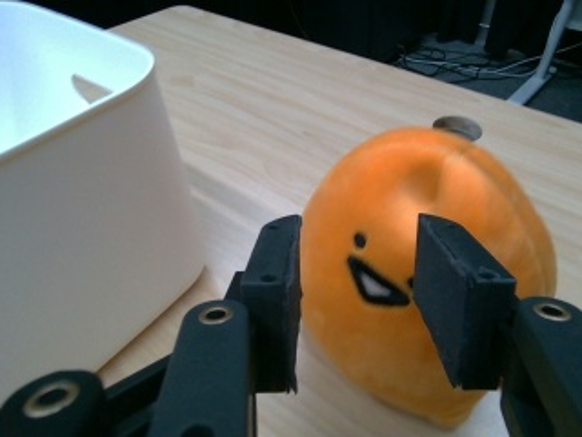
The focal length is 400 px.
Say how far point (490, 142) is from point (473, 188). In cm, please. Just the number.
28.8

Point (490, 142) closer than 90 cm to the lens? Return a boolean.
True

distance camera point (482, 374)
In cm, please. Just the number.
7.4

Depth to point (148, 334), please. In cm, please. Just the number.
25.9

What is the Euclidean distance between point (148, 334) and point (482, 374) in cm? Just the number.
22.9

